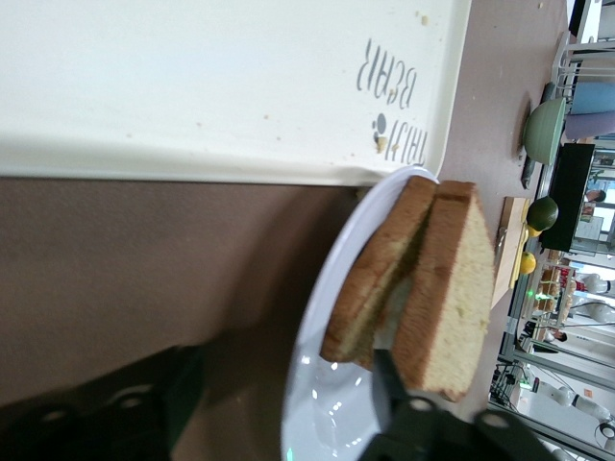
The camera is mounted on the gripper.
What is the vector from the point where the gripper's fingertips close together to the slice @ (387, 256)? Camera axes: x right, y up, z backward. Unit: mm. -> 52, 50, -38
